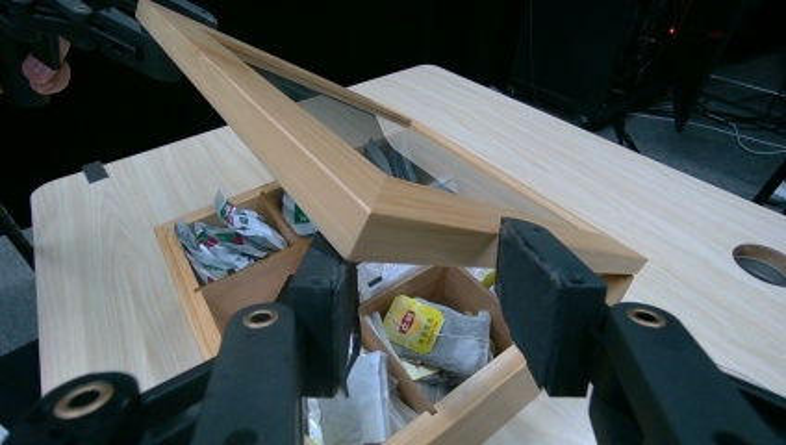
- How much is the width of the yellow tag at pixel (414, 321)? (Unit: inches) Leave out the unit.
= 1.2
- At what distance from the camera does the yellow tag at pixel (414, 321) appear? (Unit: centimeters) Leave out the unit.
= 23.5
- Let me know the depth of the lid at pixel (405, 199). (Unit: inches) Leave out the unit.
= 3.6
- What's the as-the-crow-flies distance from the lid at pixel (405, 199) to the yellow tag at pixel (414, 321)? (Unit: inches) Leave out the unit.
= 6.2
